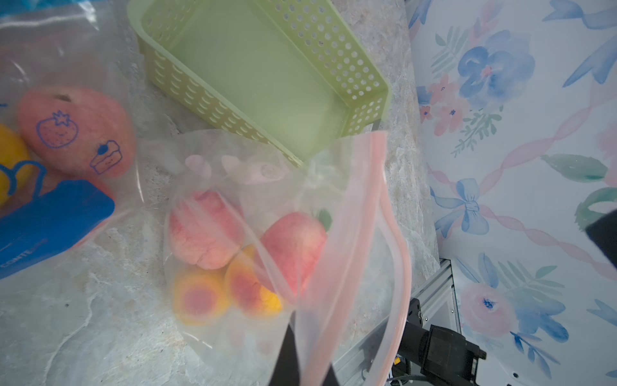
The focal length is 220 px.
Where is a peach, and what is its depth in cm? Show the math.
Location: (76, 129)
Opposite edges: (73, 174), (79, 87)
Size in the image = sqrt((79 - 73)^2 + (174 - 87)^2) = 87 px
Real size: about 5.1 cm
Depth = focal length * real size / size in the image = 220 * 5.1 / 87 = 12.9 cm
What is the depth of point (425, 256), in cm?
55.1
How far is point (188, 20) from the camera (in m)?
0.26
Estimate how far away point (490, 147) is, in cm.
51.9
